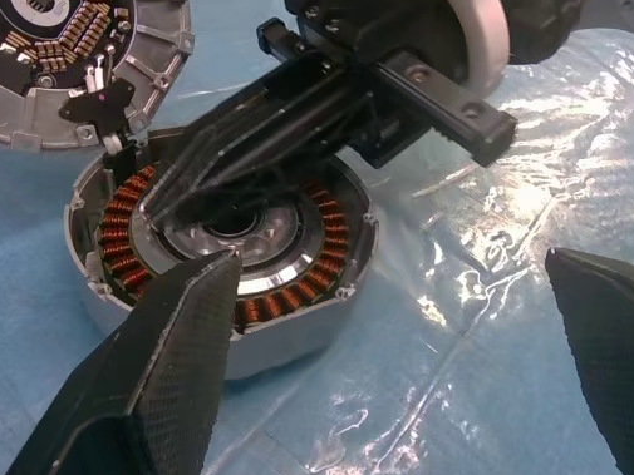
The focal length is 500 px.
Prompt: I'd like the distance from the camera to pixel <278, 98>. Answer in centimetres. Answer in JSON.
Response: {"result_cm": 15.0}

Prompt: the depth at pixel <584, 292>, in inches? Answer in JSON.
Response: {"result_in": 3.3}

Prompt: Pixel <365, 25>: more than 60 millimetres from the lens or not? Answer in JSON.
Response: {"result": true}

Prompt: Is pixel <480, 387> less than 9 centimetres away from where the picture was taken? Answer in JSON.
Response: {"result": false}

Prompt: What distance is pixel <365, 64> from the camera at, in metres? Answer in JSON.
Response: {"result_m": 0.135}

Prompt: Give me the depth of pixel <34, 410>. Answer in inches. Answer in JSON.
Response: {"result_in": 5.5}

